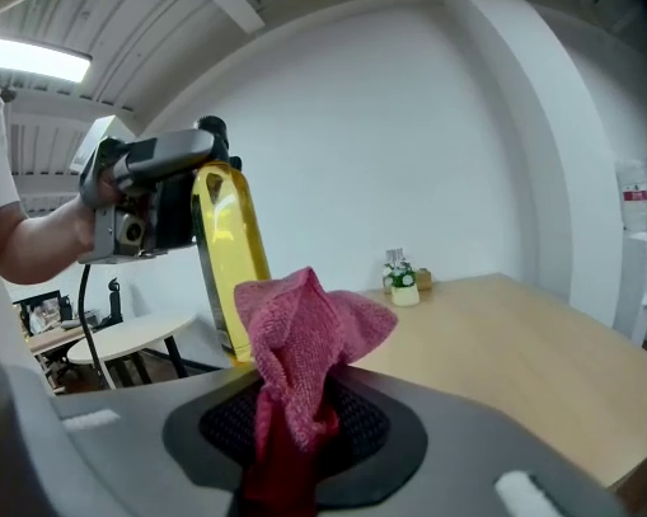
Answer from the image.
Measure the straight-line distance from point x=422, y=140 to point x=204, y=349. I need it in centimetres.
~229.2 centimetres.
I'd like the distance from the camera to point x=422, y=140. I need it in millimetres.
~867 millimetres.
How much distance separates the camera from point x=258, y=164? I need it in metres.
~1.110 metres.
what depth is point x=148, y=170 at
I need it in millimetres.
~108 millimetres.
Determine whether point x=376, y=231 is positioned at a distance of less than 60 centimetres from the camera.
No.
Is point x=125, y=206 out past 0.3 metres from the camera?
No.
